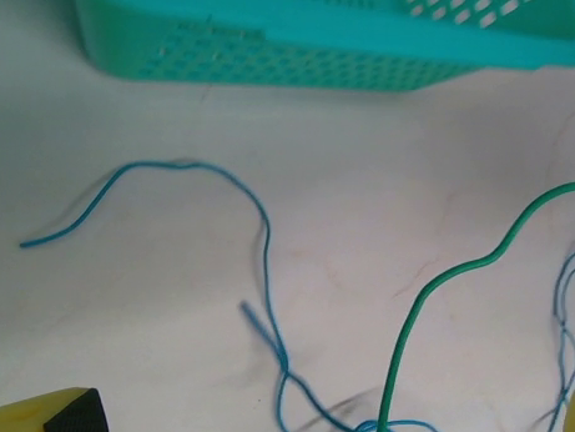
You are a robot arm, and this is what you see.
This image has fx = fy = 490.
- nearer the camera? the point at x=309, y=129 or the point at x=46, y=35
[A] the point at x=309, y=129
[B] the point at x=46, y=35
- B
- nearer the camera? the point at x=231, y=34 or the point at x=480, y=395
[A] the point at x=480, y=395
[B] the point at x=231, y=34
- B
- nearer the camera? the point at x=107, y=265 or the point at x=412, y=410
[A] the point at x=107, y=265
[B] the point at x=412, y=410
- A
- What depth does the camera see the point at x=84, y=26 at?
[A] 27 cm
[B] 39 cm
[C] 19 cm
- C
